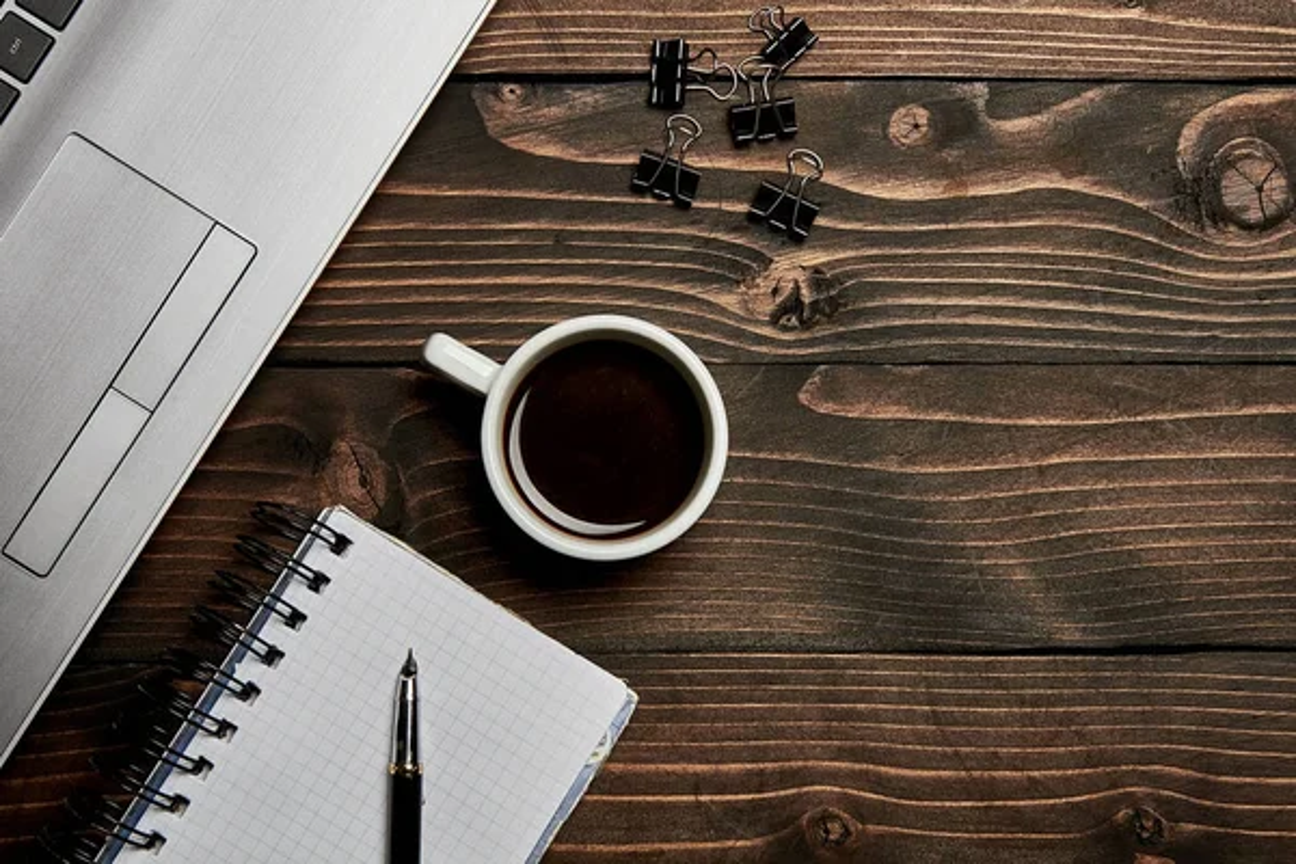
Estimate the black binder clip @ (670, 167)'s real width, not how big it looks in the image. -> Edge to edge, the black binder clip @ (670, 167) spans 1.9 centimetres.
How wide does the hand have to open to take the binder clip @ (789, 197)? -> The width across the binder clip @ (789, 197) works out to 1.9 centimetres.
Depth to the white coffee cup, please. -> From where the picture was taken, the white coffee cup is about 57.8 centimetres away.
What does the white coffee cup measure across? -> Measured across, the white coffee cup comes to 6.8 centimetres.
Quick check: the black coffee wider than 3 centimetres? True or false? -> True.
